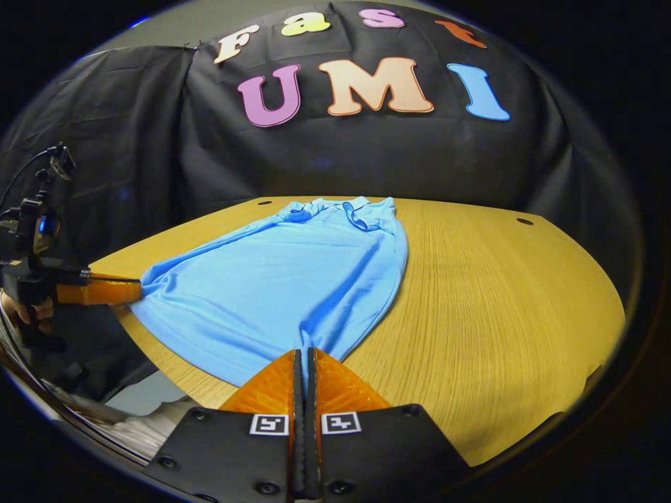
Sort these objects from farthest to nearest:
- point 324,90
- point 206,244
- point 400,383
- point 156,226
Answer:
point 156,226
point 324,90
point 206,244
point 400,383

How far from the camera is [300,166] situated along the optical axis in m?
0.778

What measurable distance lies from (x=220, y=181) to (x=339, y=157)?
557mm

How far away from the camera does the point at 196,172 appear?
833 mm

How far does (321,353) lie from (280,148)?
839 mm

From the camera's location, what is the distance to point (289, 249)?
0.348 metres

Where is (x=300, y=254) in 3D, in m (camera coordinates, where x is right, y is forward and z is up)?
(-0.051, 0.329, -0.005)

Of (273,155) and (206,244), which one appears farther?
(273,155)

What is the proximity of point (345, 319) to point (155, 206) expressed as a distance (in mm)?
944

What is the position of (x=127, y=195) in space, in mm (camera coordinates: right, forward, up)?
(-764, 528, 253)

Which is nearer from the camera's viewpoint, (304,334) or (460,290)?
(304,334)

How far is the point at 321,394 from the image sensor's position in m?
0.082

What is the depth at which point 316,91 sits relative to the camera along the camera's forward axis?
0.601 meters

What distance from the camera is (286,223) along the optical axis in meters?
0.470

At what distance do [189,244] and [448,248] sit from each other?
20.03 inches

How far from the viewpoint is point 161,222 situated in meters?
0.730

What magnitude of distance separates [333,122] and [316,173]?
232mm

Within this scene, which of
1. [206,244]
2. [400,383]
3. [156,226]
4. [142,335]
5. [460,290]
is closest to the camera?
[400,383]

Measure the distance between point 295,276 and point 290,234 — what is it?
16.8 cm

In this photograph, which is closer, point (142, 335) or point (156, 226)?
point (142, 335)

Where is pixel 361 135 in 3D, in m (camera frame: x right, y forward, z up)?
(0.101, 0.663, 0.450)

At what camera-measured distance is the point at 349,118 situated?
2.099 feet

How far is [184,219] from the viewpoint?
2.921ft
